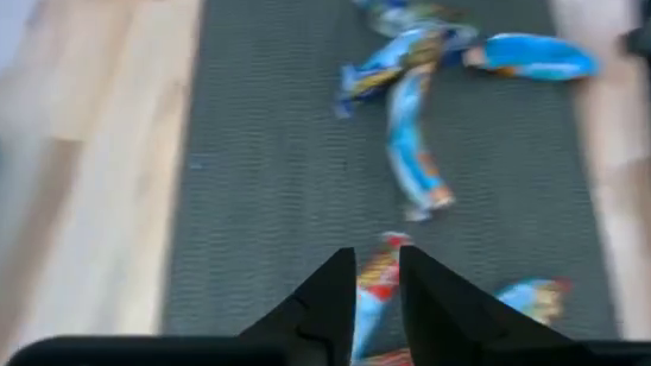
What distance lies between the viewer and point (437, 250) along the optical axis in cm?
30.7

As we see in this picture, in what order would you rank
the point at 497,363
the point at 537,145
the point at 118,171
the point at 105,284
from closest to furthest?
the point at 497,363
the point at 105,284
the point at 118,171
the point at 537,145

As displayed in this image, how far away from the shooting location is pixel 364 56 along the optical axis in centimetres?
36.6

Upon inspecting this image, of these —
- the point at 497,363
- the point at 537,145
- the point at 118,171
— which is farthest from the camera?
the point at 537,145

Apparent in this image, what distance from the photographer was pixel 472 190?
327 mm

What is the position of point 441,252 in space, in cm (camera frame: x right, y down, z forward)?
(9.4, 5.7, 30.6)

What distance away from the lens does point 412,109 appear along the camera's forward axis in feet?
1.08

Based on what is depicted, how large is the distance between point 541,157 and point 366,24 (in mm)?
208

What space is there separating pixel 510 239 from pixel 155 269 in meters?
0.28

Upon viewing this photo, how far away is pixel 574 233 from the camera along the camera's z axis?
12.61 inches

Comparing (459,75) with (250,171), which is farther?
(459,75)

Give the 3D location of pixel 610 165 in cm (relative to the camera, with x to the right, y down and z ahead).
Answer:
(26.8, -1.6, 34.7)

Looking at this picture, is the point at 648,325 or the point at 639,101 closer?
the point at 648,325

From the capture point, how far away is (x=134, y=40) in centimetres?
35.4

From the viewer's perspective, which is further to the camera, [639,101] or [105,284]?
[639,101]

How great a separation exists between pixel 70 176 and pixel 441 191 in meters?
0.29

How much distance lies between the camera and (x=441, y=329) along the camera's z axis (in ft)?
0.23

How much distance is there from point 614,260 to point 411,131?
0.686 ft

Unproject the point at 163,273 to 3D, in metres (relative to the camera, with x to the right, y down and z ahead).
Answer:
(-0.119, 0.067, 0.286)

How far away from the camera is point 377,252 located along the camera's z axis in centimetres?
30.3

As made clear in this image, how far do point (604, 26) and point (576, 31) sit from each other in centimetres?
3.7

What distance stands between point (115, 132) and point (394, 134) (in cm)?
22.9

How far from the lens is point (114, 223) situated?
0.30m
